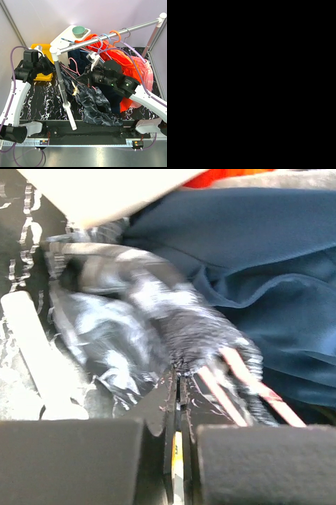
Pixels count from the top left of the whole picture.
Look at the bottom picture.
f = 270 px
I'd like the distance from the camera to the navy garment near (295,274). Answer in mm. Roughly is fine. 157mm
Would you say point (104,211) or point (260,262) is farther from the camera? Point (104,211)
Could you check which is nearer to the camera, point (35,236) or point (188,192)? Point (188,192)
